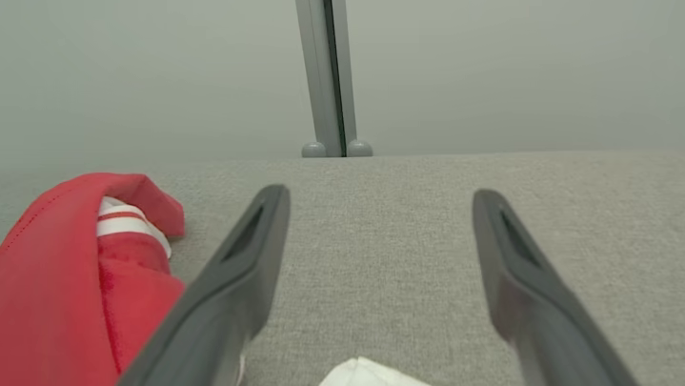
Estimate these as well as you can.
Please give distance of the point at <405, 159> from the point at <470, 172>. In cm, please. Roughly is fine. 6cm
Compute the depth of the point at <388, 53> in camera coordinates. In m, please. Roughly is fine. 0.63m
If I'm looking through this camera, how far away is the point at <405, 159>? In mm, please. 402mm
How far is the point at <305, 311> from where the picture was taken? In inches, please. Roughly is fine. 10in
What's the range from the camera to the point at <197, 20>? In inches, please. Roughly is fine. 25in
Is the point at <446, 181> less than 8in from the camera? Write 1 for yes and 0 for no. 0
